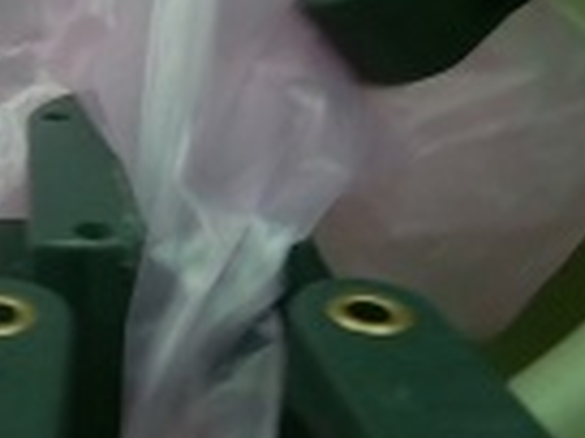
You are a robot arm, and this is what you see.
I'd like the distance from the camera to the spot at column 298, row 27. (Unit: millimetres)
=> 114
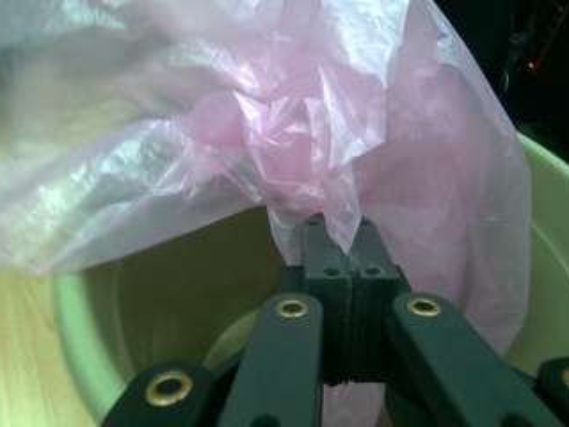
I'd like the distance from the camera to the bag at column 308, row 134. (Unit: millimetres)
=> 109
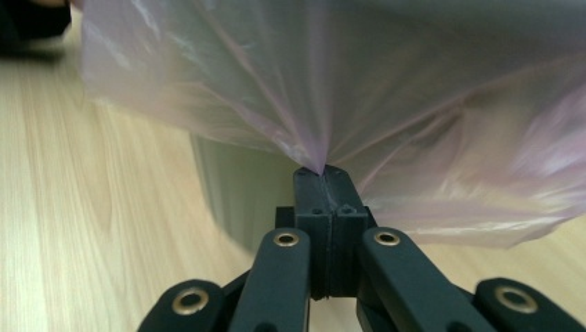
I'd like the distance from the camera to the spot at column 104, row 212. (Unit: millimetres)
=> 220
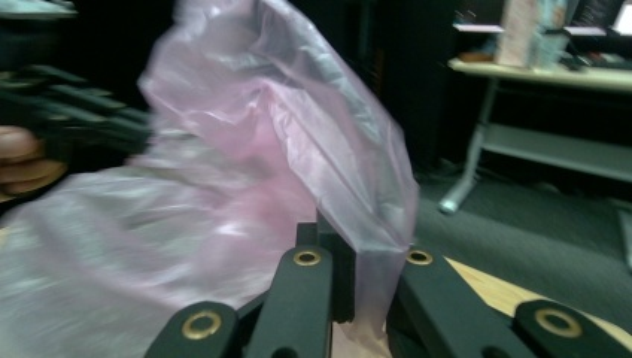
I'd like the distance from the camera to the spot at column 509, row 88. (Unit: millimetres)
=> 1640
